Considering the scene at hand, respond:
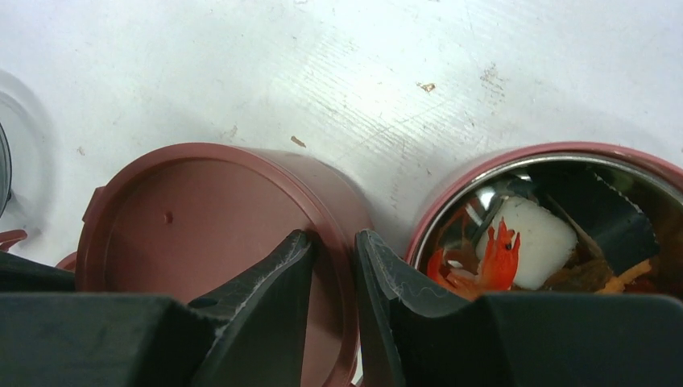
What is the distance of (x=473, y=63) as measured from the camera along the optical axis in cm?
21.1

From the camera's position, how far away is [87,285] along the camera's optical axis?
17.7 centimetres

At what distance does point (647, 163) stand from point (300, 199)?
0.144 meters

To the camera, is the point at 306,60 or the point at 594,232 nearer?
the point at 594,232

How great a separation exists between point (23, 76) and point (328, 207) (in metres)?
0.328

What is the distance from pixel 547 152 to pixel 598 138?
0.075 m

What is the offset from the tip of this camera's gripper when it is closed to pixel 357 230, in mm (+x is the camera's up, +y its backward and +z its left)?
(0, -23, -12)

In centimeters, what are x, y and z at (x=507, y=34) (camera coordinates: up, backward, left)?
(9.4, -20.5, -10.0)

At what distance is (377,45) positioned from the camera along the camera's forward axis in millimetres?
224

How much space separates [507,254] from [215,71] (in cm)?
22.5

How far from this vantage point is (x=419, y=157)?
0.224 m

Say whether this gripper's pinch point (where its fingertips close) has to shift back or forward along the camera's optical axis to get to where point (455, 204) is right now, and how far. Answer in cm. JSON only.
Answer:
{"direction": "forward", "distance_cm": 2.5}

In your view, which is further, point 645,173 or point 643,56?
point 643,56

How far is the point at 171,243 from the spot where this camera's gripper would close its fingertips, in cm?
8.1

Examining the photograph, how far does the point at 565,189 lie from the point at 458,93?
82 mm

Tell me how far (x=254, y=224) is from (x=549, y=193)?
0.151 meters

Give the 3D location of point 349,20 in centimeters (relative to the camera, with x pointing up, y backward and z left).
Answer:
(11.2, -22.7, -0.7)

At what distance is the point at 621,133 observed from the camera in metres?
0.195

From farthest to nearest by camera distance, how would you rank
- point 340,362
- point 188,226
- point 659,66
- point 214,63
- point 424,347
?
point 214,63
point 659,66
point 188,226
point 340,362
point 424,347

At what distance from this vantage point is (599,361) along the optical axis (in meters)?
0.030

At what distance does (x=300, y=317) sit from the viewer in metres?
0.112

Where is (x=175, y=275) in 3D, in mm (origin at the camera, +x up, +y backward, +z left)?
(-40, -171, 80)

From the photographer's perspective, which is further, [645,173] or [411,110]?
[411,110]

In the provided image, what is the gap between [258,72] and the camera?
24.6 cm

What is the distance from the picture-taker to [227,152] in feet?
0.490

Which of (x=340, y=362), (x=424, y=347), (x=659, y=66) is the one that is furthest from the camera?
(x=659, y=66)

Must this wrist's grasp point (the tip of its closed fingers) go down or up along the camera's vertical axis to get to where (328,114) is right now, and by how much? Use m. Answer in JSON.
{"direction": "up", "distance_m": 0.071}
